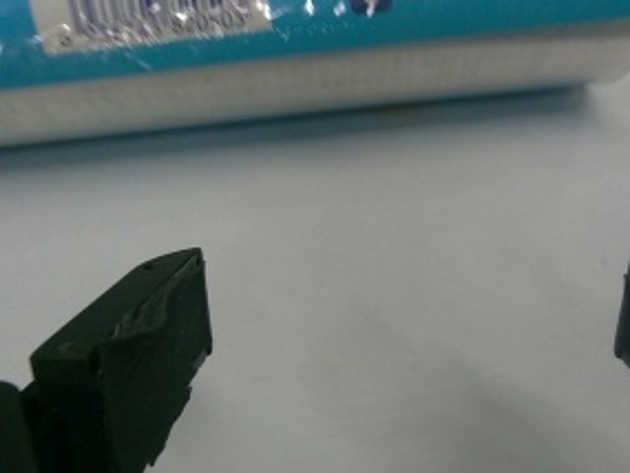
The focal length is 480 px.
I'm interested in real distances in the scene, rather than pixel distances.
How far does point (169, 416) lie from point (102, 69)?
4.04 inches

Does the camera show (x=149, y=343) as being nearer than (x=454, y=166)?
Yes

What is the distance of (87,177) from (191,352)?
10.4 cm

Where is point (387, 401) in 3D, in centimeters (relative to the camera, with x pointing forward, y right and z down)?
(12.4, 1.9, 4.3)

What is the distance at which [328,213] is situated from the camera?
0.513 feet

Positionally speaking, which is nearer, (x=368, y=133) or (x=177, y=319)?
(x=177, y=319)

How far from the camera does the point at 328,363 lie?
13.0 centimetres

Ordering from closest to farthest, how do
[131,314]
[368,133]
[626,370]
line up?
[131,314], [626,370], [368,133]

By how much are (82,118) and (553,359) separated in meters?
0.155

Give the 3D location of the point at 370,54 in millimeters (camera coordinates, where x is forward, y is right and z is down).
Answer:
(144, 17, -55)

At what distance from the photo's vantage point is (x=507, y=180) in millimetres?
162

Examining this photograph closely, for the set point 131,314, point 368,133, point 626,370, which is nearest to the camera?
point 131,314

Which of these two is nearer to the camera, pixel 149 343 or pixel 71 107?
pixel 149 343

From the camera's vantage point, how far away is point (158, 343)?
7.7 cm

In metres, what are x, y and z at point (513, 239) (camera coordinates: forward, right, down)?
(0.148, 0.064, 0.001)

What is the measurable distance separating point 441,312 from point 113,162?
0.391 feet

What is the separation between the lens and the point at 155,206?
0.526 feet

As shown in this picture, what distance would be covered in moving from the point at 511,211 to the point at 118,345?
0.423ft

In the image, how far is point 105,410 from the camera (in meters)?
0.064

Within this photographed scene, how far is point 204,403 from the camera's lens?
12.7cm

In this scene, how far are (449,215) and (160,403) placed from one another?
0.108 m

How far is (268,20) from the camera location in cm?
13.6

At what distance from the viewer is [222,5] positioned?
13.3cm
